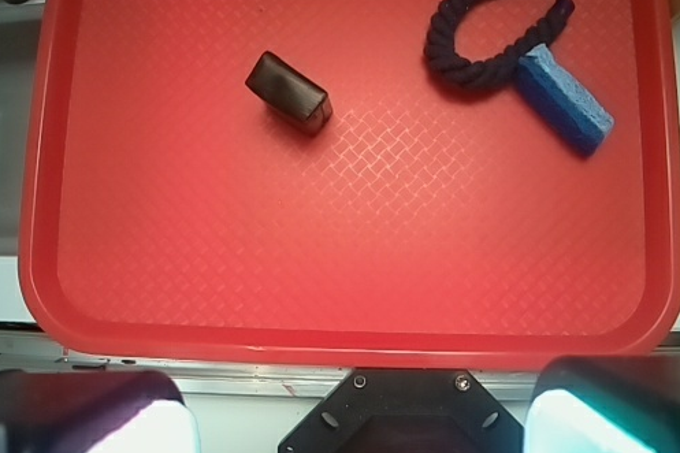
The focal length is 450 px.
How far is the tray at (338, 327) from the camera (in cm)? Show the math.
Actual span ≈ 41.0 cm
Edge pixels: (30, 136), (677, 136)
Span in the image = 677 − 30 = 647 px
Distance from the camera = focal length × actual span / span in the image = 450 × 41.0 / 647 = 28.5 cm
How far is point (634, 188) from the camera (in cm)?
27.3
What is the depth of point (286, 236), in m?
0.282
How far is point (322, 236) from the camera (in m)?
0.281
